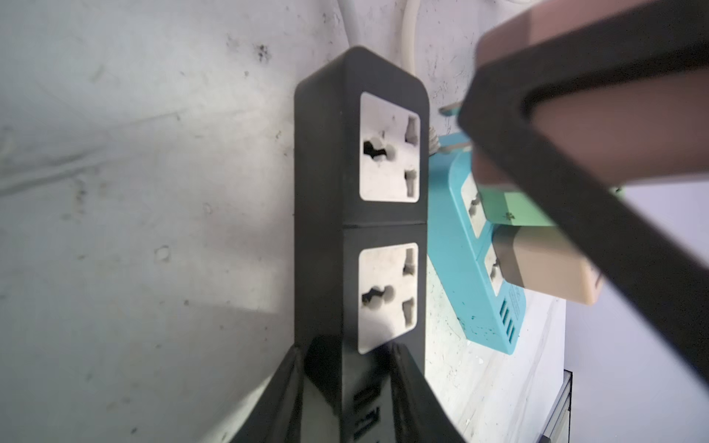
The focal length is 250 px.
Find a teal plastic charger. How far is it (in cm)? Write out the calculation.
Position in the image: (488, 303)
Edge pixels: (435, 268), (491, 246)
Size in the image = sqrt((491 - 435)**2 + (268 - 246)**2) = 60 px
Real size ~ 3.6 cm
Distance from the camera = focal length * real size / size in the image = 250 * 3.6 / 60 = 15.0 cm
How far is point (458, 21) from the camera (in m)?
0.18
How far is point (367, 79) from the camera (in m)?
0.09
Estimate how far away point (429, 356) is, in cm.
17.1
